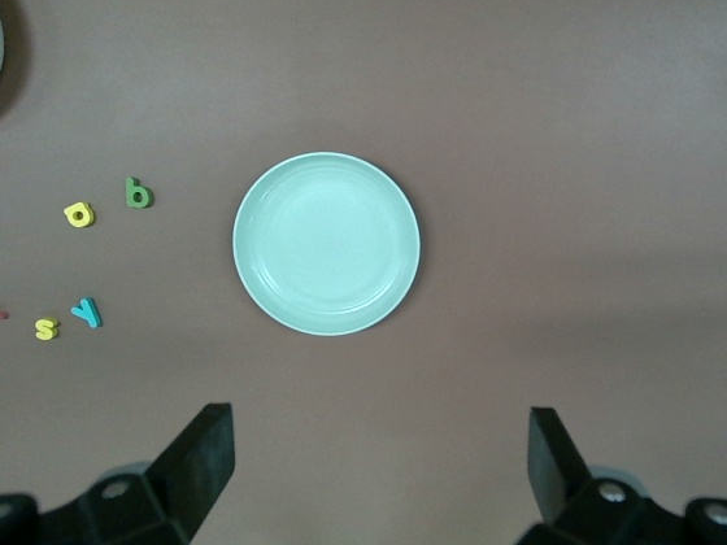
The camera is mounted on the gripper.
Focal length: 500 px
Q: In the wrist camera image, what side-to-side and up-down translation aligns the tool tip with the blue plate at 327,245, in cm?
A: left: 8.6, then up: 0.3
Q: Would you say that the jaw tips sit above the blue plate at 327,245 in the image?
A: no
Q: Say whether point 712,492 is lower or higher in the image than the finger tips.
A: lower
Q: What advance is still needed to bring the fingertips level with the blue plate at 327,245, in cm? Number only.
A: 39.4
